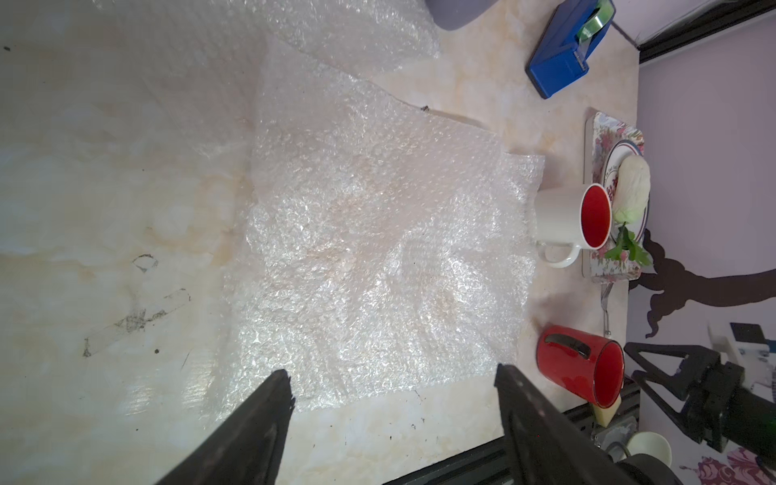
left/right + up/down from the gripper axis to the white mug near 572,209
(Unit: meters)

right by 0.239 meters, down by 0.044 meters

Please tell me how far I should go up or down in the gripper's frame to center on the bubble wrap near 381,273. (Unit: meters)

down by 0.082 meters

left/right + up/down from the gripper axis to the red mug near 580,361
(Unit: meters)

right by 0.267 meters, down by 0.230 meters

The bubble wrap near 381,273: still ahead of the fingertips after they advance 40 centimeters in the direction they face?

no

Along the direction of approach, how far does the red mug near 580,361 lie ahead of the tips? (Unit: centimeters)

20.1 centimeters

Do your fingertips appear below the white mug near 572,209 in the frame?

yes

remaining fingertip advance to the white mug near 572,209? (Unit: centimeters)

26.8 centimeters

